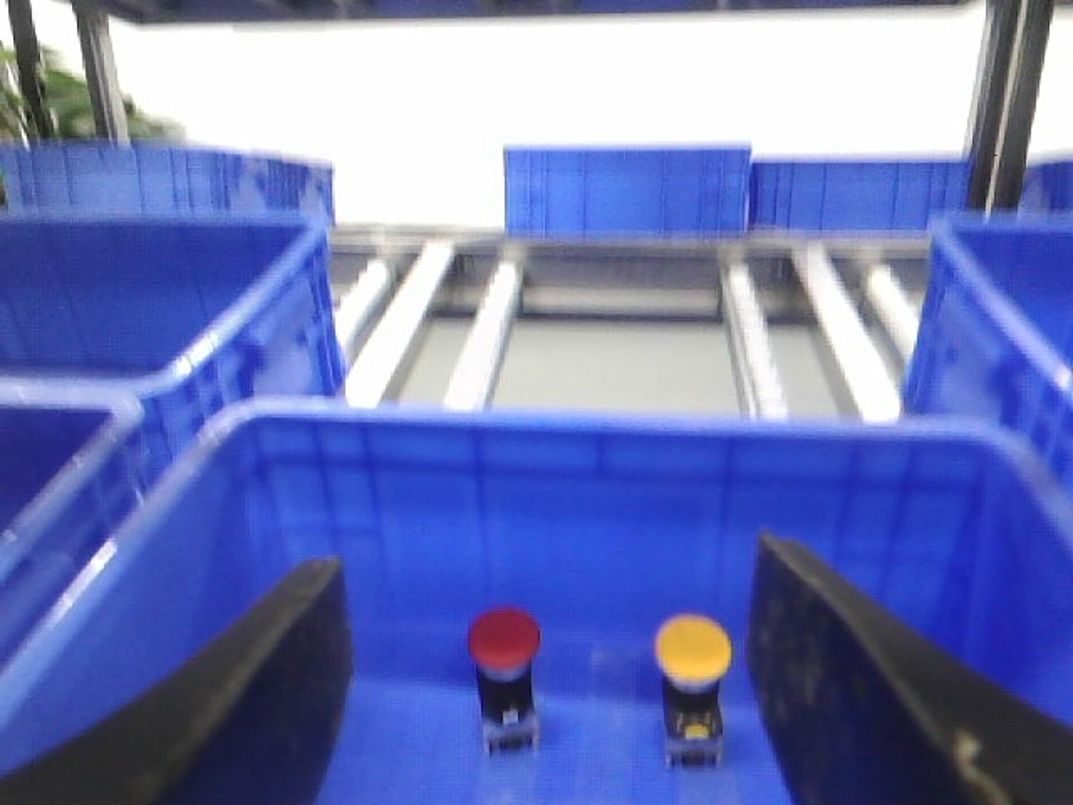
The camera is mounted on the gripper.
Is pulling the red-capped button seen at (505, 636) to the right in the photo a way to move it away from the yellow button seen at (691, 641)? -> no
If the yellow button seen at (691, 641) were moved to the other side of the red-capped button seen at (505, 636), which way would it travel in the picture, right or left? -> left
